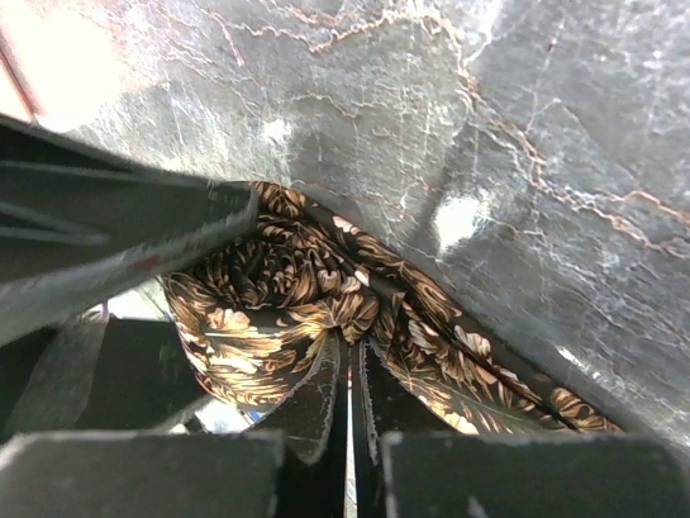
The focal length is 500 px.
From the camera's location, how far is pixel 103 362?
0.570 ft

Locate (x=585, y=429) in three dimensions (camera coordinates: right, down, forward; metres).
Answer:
(0.051, 0.036, 0.101)

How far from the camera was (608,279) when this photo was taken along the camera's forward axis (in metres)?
0.082

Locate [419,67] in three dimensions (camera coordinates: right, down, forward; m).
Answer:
(0.013, -0.033, 0.087)

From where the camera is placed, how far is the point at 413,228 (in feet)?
0.375

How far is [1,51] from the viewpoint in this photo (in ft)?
1.147

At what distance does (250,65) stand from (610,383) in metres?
0.110

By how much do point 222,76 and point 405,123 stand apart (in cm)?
6.8

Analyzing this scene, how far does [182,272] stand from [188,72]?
6.6cm

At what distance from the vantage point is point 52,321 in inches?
4.25

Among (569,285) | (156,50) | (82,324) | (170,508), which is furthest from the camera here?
(82,324)

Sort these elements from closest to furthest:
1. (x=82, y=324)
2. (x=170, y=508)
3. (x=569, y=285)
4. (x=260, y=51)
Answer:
(x=170, y=508) → (x=569, y=285) → (x=260, y=51) → (x=82, y=324)

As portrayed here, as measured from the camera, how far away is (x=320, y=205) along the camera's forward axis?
139 mm

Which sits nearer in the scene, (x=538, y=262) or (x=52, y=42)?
(x=538, y=262)

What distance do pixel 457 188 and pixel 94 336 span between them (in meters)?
0.147

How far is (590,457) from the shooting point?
0.104 feet

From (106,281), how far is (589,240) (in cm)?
9.8

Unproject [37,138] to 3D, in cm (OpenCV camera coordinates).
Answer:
(-7.4, -2.9, 12.2)

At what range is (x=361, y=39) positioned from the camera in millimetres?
94

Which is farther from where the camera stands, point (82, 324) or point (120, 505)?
point (82, 324)

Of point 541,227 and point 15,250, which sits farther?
point 15,250

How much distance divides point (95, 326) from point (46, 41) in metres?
0.163

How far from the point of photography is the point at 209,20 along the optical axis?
0.129 m
